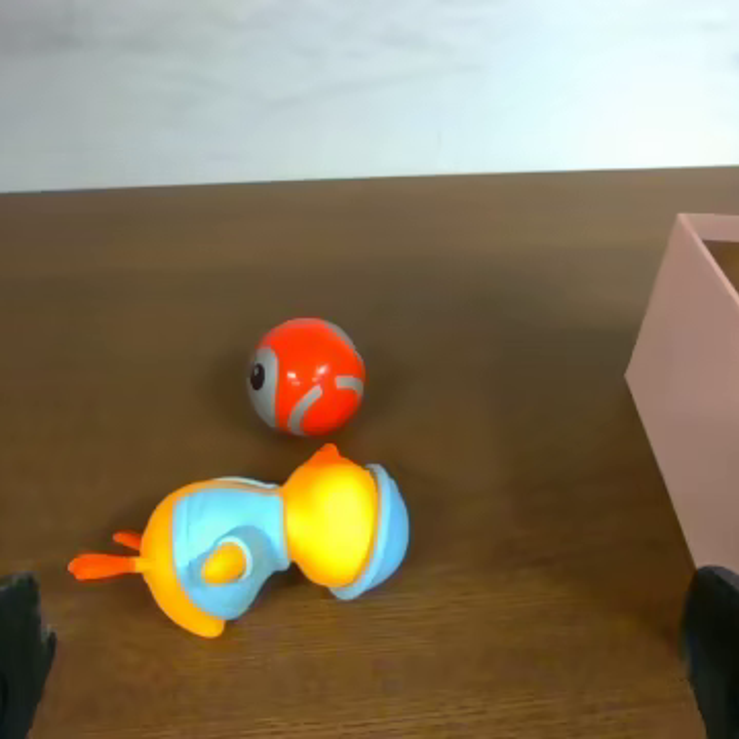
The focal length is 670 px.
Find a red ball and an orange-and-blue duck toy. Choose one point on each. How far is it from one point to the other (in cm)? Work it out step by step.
Red ball: pixel (308, 366), depth: about 31.1 cm
Orange-and-blue duck toy: pixel (235, 526), depth: about 23.7 cm
Offset across the image: about 6.1 cm
Depth offset = 31.1 - 23.7 = 7.4 cm
Straight-line distance = sqrt(offset across the image^2 + depth offset^2) = sqrt(6.1^2 + 7.4^2) = 9.6 cm
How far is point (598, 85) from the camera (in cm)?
59.3
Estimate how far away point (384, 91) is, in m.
0.576
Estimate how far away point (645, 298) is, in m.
0.452
